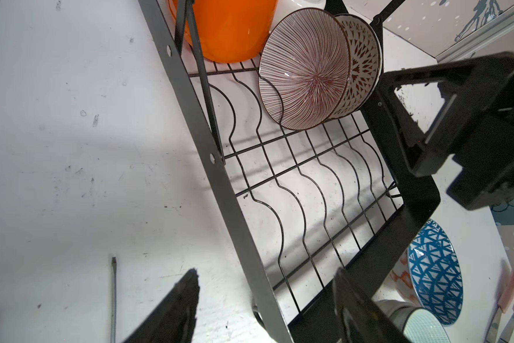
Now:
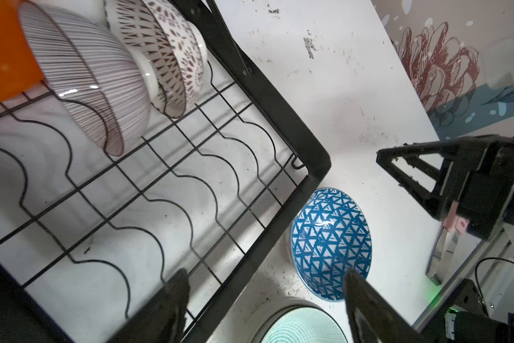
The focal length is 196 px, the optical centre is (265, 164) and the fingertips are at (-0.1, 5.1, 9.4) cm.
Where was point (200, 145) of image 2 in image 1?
[336, 146]
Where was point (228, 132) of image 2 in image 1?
[353, 145]
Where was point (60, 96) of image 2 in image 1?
[260, 73]
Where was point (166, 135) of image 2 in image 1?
[316, 129]
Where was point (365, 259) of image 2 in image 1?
[455, 297]
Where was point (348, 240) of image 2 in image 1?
[433, 276]
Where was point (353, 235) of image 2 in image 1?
[440, 272]
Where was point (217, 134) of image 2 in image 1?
[347, 143]
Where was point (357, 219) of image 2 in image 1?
[448, 258]
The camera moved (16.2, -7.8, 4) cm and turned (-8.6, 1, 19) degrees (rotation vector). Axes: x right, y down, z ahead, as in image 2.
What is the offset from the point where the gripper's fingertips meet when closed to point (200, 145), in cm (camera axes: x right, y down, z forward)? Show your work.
Match in image 1: (336, 146)
Lens distortion: small
Without the rotation = (336, 146) rotated by (8.6, -1, -19) degrees = (320, 94)
Parallax in x = 320 - 200 = 120 px
Pixels from centre = 320 - 265 = 55 px
Depth = (focal length * move right - pixels from centre * move ahead) / parallax = (196 * 16.2 - 55 * 4) / 120 = (3175.2 - 220) / 120 = 2955.2 / 120 = 24.6 cm
Right of the camera = (x - centre x) * depth / focal length = (200 - 265) * 24.6 / 196 = -8.2 cm
Down from the camera = (y - centre y) * depth / focal length = (145 - 164) * 24.6 / 196 = -2.4 cm
Offset = (right, down, depth) - fingertips = (-8.2, -2.4, 24.6) - (-0.1, 5.1, 9.4) = (-8.1, -7.5, 15.2) cm
Would closing now pinch that exact spot? no
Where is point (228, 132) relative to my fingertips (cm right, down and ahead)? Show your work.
Match in image 1: (353, 145)
Lens distortion: small
Without the rotation = (353, 145) rotated by (8.6, -1, -19) degrees = (336, 87)
Parallax in x = 336 - 228 = 108 px
Pixels from centre = 336 - 265 = 71 px
Depth = (focal length * move right - pixels from centre * move ahead) / parallax = (196 * 16.2 - 71 * 4) / 108 = (3175.2 - 284) / 108 = 2891.2 / 108 = 26.8 cm
Right of the camera ≈ -5.1 cm
Down from the camera ≈ -4.0 cm
Offset = (right, down, depth) - fingertips = (-5.1, -4.0, 26.8) - (-0.1, 5.1, 9.4) = (-5.0, -9.1, 17.4) cm
Would closing now pinch that exact spot? no
